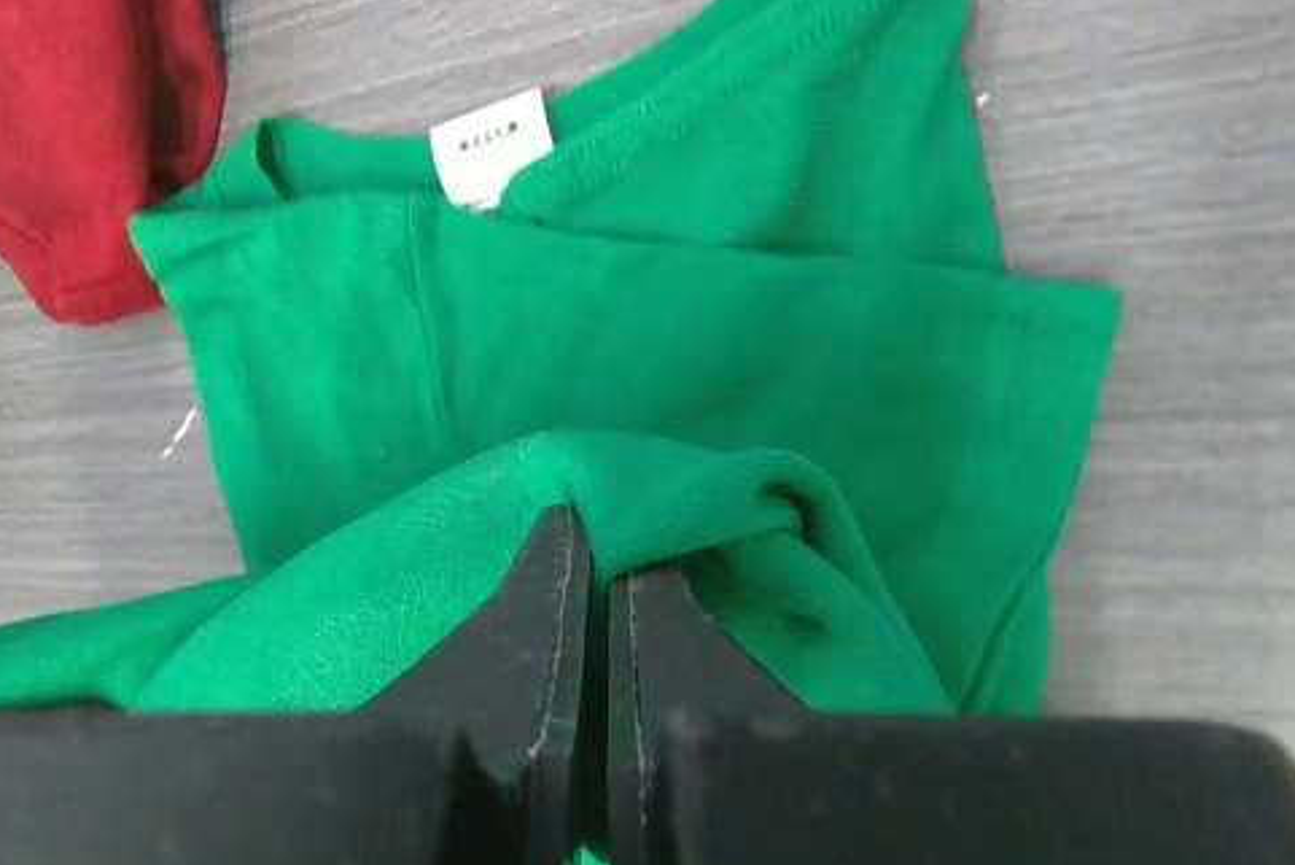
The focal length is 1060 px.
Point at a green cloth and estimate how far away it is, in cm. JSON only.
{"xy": [733, 327], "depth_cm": 23.1}
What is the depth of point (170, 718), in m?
0.034
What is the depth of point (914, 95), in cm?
21.3
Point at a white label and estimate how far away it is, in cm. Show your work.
Position in the image: (488, 144)
Endpoints: (479, 108), (508, 181)
Apparent size = sqrt((508 - 479)**2 + (181 - 108)**2) = 79 px
True size ~ 2.0 cm
Depth = focal length * true size / apparent size = 1060 * 2.0 / 79 = 26.8 cm
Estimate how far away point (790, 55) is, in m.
0.219
